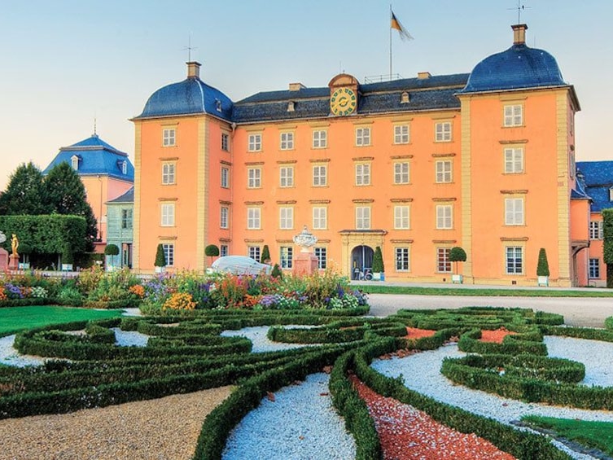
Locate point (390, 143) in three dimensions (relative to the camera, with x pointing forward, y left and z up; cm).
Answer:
(3552, -466, 479)

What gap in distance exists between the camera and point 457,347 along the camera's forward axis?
8.90m

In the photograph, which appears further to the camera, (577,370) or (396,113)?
(396,113)

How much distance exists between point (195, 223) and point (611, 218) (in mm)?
22048

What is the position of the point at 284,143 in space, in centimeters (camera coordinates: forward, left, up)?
(3800, 128, 508)

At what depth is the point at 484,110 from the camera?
3221 cm

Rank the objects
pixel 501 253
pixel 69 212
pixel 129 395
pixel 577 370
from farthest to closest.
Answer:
1. pixel 69 212
2. pixel 501 253
3. pixel 577 370
4. pixel 129 395

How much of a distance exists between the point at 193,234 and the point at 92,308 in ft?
73.9

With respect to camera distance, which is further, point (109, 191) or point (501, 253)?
point (109, 191)

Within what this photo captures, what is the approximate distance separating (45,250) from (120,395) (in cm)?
3904

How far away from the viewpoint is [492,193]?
3197 cm

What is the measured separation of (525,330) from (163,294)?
24.5 feet

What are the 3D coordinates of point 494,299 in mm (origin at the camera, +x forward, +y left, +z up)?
(19831, -5878, -2164)

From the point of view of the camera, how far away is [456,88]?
34.6 meters

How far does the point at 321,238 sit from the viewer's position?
36.7m

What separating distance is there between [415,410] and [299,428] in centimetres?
101

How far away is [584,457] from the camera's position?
4.14m

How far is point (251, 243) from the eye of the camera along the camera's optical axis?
38487 millimetres

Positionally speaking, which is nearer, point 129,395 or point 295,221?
point 129,395

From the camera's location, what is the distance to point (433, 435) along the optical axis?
461 cm

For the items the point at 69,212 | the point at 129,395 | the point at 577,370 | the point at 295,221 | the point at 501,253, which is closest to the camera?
the point at 129,395

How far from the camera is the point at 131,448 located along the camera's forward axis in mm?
4233

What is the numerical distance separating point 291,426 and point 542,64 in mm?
30705
